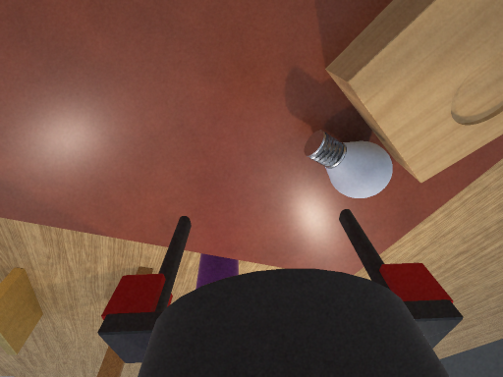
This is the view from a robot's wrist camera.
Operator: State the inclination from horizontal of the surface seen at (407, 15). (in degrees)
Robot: 90°
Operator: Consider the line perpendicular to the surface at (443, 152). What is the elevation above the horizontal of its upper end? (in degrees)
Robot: 90°
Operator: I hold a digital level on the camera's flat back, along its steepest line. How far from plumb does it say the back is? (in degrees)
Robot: 51°
